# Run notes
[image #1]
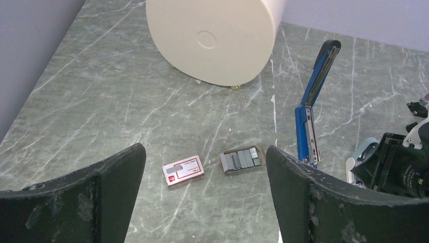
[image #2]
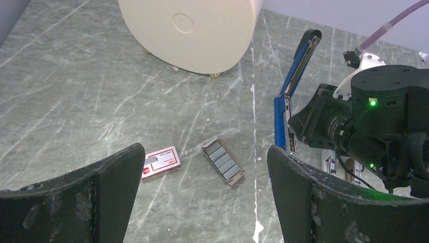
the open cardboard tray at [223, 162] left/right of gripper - Right
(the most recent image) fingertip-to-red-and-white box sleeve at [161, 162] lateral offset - Left: 8.5 centimeters
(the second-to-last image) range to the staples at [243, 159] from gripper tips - 28.7 centimeters
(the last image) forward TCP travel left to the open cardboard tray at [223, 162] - 12.0 centimeters
